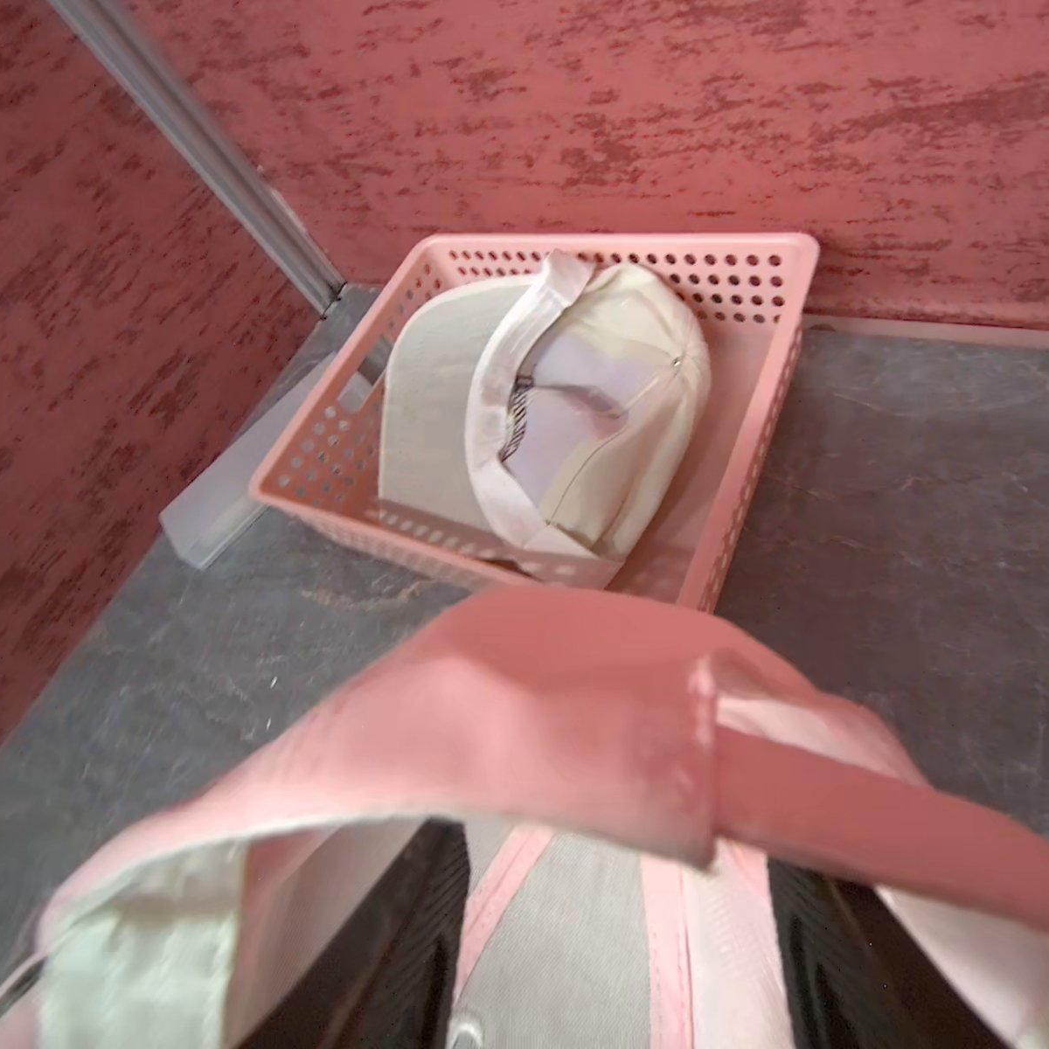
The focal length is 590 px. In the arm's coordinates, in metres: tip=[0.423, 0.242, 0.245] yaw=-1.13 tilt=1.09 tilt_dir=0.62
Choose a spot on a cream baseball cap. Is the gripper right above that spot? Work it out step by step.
Cream baseball cap: at (547, 373)
Going straight down, the gripper lands at: (613, 848)
Gap right in the image ≈ -0.108 m
Gap up in the image ≈ 0.308 m
Image right, in the arm's axes = (cos(yaw), sin(yaw)) = (cos(-1.13), sin(-1.13)) = (0.427, -0.904)
Image up, in the arm's axes = (-sin(yaw), cos(yaw)) = (0.904, 0.427)
Move = gap right × image right + gap up × image up = -0.108 × (0.427, -0.904) + 0.308 × (0.904, 0.427) = (0.232, 0.229) m
New position = tip + move = (0.423, 0.242) + (0.232, 0.229) = (0.655, 0.471) m
Distance to move = √(0.232² + 0.229²) = 0.326 m
Lined up (within 0.02 m)? 0.326 ≥ 0.02, so no
